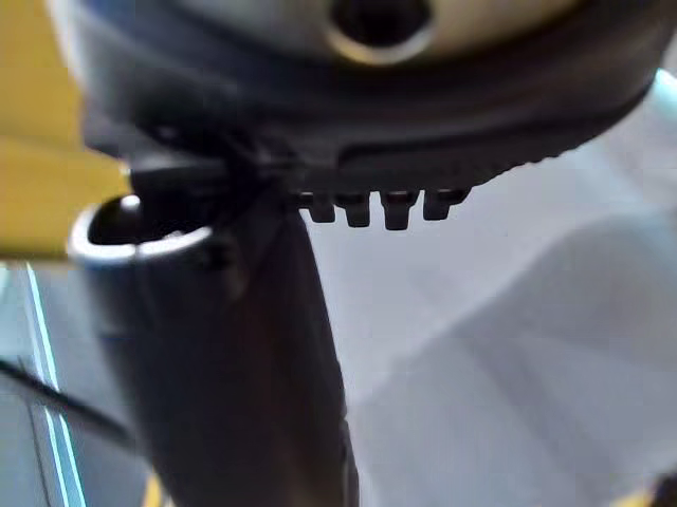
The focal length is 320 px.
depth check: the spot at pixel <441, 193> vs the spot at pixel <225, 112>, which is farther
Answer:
The spot at pixel <441, 193>
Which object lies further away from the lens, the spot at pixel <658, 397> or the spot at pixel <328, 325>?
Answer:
The spot at pixel <658, 397>
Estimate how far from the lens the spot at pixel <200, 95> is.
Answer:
Roughly 44 millimeters
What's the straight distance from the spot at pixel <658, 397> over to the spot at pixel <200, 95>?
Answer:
Roughly 260 millimeters
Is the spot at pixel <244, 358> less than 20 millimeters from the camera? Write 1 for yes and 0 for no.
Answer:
0
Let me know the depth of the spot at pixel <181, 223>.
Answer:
Roughly 48 millimeters
